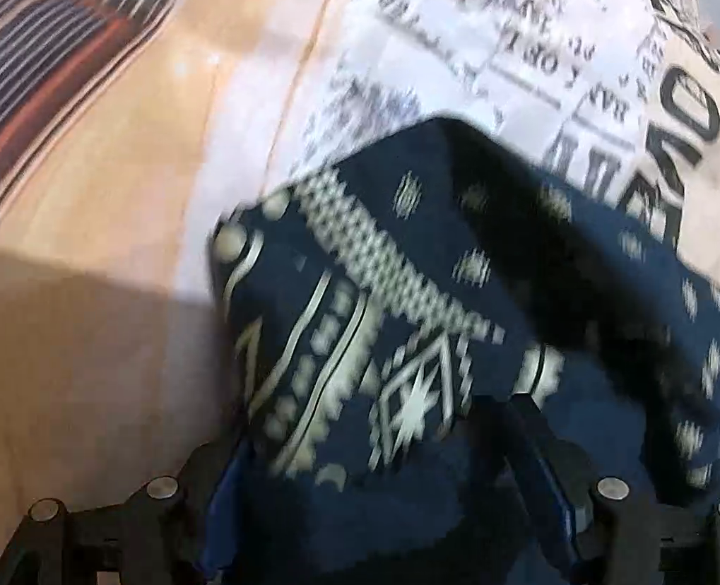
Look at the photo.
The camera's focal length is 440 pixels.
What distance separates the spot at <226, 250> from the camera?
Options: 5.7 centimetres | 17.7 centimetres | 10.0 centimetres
10.0 centimetres
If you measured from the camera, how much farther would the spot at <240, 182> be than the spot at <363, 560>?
2.1 centimetres
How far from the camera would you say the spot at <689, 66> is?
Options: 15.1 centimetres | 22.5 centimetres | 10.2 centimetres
15.1 centimetres
